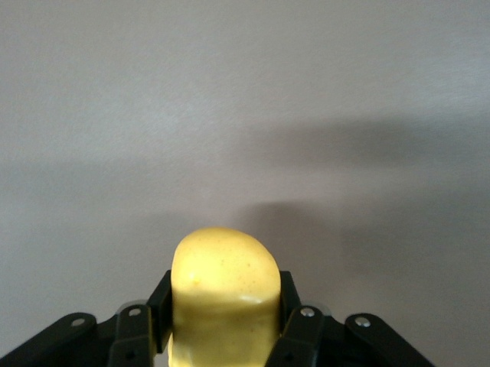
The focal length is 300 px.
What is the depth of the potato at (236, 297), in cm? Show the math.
Real size ≈ 4.9 cm
Endpoints: (171, 296), (280, 299)
Size in the image = √((280 - 171)² + (299 - 296)²) = 109 px
Distance = focal length · real size / size in the image = 300 · 4.9 / 109 = 13.5 cm
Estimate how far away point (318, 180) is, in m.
0.212
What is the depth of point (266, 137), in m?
0.212
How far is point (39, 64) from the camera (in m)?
0.225
